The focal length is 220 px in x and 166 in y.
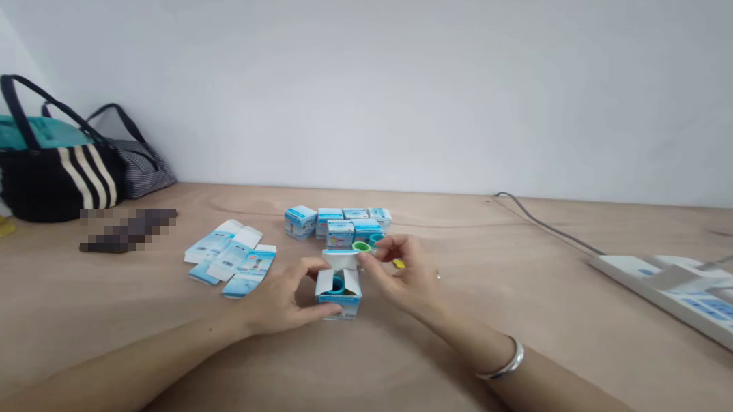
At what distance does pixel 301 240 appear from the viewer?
0.41 metres

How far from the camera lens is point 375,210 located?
0.43 meters

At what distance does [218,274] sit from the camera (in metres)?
0.29

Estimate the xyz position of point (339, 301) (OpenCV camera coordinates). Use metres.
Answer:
(-0.031, 0.142, 0.247)

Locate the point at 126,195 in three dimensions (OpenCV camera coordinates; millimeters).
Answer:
(-590, -34, 432)

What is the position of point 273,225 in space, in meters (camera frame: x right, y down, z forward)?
(-0.207, 0.058, 0.460)

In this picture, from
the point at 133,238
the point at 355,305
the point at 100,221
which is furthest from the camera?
the point at 133,238

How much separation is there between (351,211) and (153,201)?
1.615ft

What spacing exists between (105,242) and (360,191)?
637 mm

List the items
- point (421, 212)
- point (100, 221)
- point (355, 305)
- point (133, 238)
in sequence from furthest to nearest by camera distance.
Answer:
point (421, 212)
point (133, 238)
point (100, 221)
point (355, 305)

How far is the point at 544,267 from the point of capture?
451mm

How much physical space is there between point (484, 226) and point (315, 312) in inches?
18.58

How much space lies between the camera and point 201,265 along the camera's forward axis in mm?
284

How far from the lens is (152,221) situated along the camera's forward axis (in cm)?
39.8

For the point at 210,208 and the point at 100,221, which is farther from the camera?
the point at 210,208

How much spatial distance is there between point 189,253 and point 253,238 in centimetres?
10.8

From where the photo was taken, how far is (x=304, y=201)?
56.9 centimetres

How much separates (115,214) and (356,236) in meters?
0.48

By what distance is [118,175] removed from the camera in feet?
1.34

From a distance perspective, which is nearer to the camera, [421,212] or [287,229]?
[287,229]

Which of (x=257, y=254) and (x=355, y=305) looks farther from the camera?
(x=257, y=254)

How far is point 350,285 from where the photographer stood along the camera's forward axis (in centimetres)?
25.0

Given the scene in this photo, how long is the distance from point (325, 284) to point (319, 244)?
16.8 centimetres
